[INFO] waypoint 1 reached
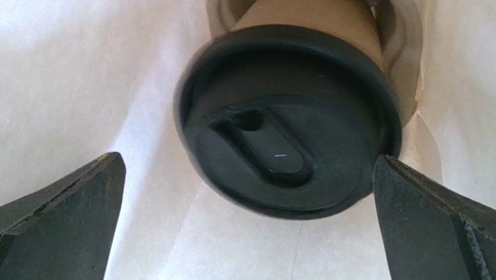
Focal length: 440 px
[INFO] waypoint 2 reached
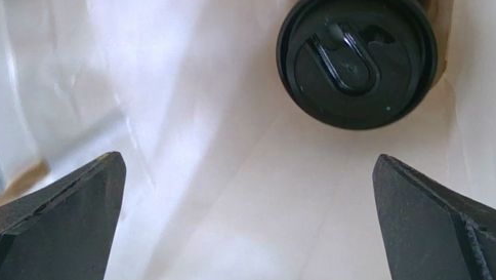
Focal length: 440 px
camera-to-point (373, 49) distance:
23 centimetres
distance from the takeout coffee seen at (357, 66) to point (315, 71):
2 centimetres
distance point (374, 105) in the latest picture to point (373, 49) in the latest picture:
3 centimetres
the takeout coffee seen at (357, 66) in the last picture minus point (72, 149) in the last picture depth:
8 centimetres
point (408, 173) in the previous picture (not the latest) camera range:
12 centimetres
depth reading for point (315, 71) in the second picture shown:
25 centimetres
